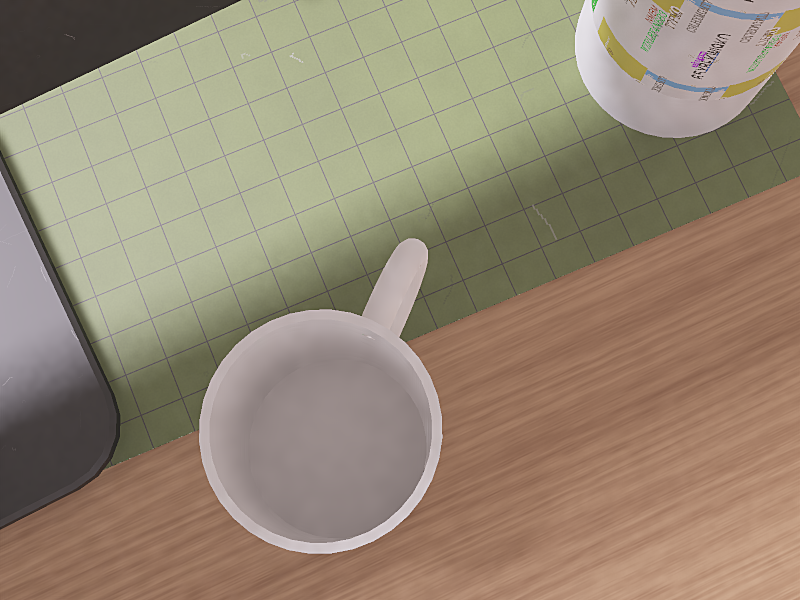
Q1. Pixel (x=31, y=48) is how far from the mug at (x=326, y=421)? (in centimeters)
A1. 18.4 cm

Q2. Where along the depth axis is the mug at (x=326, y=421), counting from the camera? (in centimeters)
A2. 41.7 cm

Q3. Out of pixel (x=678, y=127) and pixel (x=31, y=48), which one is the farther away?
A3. pixel (x=678, y=127)

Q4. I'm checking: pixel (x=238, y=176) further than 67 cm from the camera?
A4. nope

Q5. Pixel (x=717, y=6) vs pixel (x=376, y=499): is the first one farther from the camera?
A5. nope

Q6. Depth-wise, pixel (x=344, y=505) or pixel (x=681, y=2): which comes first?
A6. pixel (x=681, y=2)

